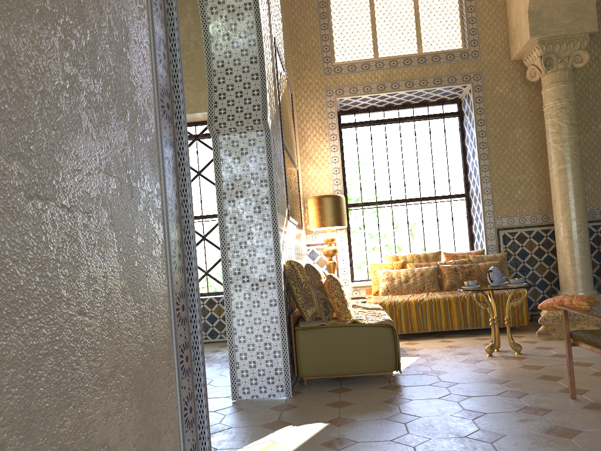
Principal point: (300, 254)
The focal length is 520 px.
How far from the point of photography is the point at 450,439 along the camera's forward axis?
4.22 metres

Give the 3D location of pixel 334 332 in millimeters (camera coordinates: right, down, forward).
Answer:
(410, 941, 6312)

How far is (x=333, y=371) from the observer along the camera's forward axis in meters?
6.31

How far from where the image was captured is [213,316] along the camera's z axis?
11.2 metres

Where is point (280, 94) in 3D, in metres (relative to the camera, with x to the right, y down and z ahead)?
(-0.29, -2.40, 7.77)

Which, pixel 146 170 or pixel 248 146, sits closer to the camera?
pixel 146 170

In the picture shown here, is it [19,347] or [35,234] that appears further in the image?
[35,234]

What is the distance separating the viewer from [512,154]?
10.7 metres

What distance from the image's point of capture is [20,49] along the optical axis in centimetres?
131

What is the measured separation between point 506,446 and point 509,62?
904 cm

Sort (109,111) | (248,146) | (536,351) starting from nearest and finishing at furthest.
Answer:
(109,111)
(248,146)
(536,351)

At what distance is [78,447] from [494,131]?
10.8 m

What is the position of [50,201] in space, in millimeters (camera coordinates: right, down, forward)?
(-670, -143, 1391)

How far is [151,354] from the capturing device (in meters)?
2.00

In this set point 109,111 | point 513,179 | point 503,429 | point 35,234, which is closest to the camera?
point 35,234

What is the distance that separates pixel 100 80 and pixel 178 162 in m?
0.81

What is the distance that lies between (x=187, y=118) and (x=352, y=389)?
7.79 metres

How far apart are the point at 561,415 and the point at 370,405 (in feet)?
5.86

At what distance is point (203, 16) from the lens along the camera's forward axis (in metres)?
6.00

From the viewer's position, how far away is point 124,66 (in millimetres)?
1968

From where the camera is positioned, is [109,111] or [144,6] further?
[144,6]

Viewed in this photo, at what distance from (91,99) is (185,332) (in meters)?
1.14

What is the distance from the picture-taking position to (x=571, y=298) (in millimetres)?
8367
